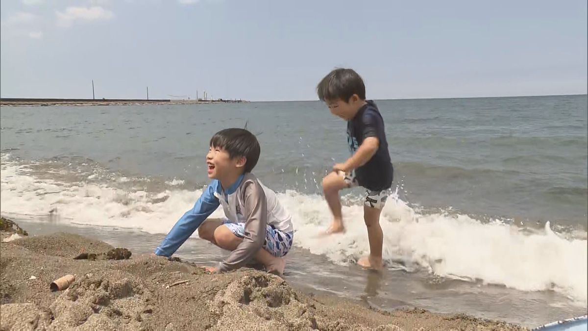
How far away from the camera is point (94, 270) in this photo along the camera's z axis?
6.61 ft

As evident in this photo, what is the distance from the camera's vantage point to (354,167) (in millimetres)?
3016

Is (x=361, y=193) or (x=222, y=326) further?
(x=361, y=193)

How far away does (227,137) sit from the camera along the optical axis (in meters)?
2.68

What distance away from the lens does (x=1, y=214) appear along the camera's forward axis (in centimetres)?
459

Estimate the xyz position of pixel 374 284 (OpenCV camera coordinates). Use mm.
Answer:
(529, 783, 3002)

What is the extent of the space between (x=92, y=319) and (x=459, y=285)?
2.29 m

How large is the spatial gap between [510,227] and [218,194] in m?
3.02

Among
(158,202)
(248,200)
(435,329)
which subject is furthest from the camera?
(158,202)

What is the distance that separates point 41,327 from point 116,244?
7.25 ft

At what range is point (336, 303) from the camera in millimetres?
2467

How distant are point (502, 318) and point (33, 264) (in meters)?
2.37

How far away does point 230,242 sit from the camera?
9.30 feet

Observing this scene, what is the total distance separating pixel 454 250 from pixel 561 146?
6373mm

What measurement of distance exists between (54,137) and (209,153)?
12060mm

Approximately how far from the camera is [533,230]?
14.2 ft

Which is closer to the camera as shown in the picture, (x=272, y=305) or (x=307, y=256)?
(x=272, y=305)

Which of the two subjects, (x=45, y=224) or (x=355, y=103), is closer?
(x=355, y=103)

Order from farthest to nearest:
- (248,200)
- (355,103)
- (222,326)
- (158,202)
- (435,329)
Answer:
(158,202) → (355,103) → (248,200) → (435,329) → (222,326)

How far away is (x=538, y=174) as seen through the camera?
21.6 ft

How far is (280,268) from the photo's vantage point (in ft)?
9.58

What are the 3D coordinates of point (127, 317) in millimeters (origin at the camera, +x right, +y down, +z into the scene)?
(-631, 572, 1720)

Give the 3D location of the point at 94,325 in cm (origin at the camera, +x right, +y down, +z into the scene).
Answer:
(-71, 57, 161)
